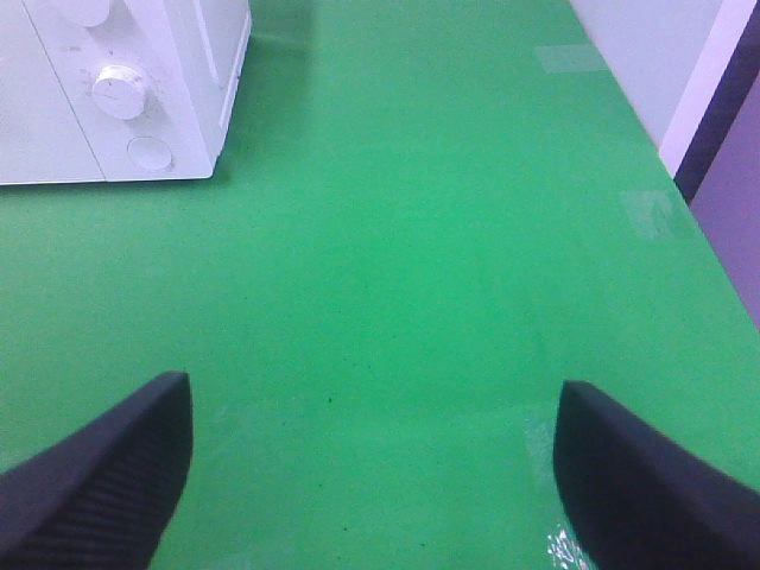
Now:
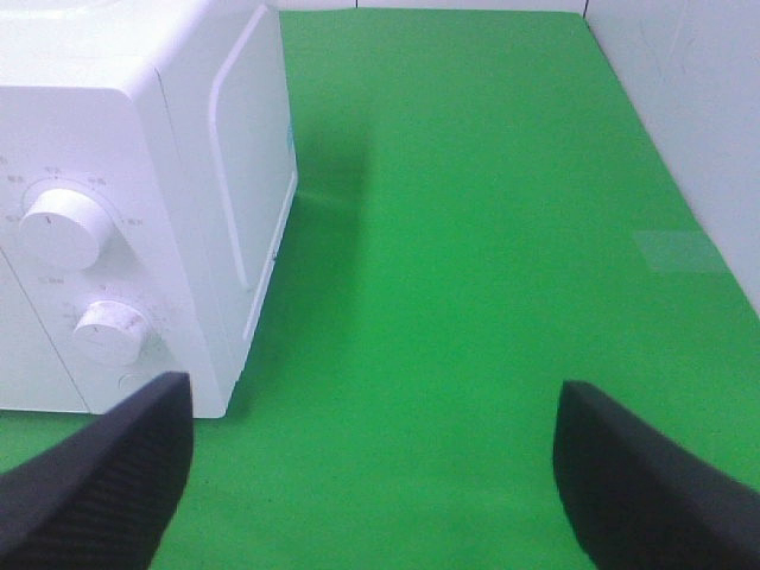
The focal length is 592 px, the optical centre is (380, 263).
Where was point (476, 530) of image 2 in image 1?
[406, 235]
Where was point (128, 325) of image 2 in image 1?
[134, 81]
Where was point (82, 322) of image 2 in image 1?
[99, 79]
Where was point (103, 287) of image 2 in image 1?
[111, 52]
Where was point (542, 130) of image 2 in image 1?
out of view
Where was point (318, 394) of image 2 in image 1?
[284, 167]
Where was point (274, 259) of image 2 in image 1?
[238, 78]
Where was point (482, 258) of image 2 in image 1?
[411, 73]
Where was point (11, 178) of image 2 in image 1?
out of view
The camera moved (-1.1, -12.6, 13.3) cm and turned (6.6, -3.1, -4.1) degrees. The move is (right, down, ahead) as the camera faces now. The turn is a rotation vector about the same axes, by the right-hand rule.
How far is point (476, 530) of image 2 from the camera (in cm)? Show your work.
Same point in image 1: (406, 235)
Lens distortion: small
With the camera's turn undone = (406, 235) rotated by (-6.6, 3.1, 4.1) degrees = (438, 306)
Disparity in y = 306 − 530 = -224 px
Pixels from centre = 306 − 263 = 43 px
Depth = (focal length × move down − pixels from centre × move ahead) ÷ disparity = (592 × (-12.6) − 43 × 13.3) ÷ (-224) = (-7459.2 − 571.9) ÷ (-224) = -8031.1 ÷ (-224) = 35.9 cm
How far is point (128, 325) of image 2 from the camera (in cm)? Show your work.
Same point in image 1: (134, 81)
Lens distortion: small
With the camera's turn undone = (134, 81) rotated by (-6.6, 3.1, 4.1) degrees = (188, 141)
Disparity in y = 141 − 325 = -184 px
Pixels from centre = 141 − 263 = -122 px
Depth = (focal length × move down − pixels from centre × move ahead) ÷ disparity = (592 × (-12.6) − (-122) × 13.3) ÷ (-184) = (-7459.2 − (-1622.6)) ÷ (-184) = -5836.6 ÷ (-184) = 31.7 cm
